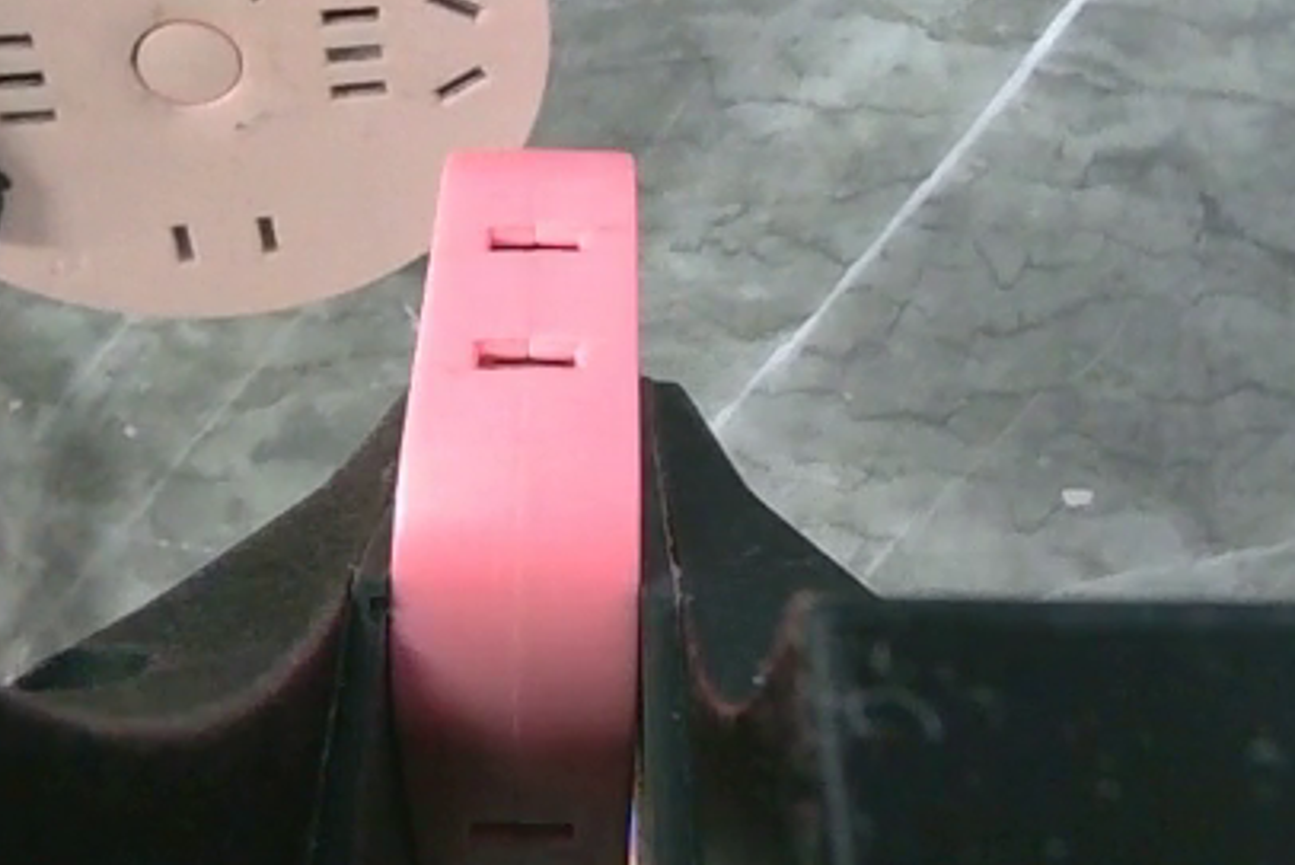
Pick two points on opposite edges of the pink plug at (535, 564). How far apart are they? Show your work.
True span ≈ 1.6 cm
Edge pixels: (390, 564), (639, 564)
Span in pixels = 639 − 390 = 249 px
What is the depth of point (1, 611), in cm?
27.0
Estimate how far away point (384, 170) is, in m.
0.199
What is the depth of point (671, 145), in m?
0.241
